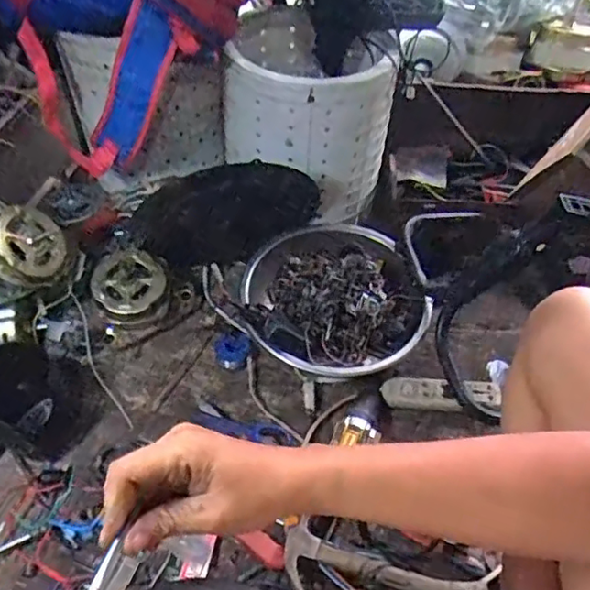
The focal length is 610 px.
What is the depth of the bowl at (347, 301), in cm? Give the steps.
Opposite edges: (239, 301), (431, 301)
True span ~ 31.1 cm
Span in pixels = 431 - 239 = 192 px
Depth = focal length * true span / span in pixels = 610 * 31.1 / 192 = 98.8 cm
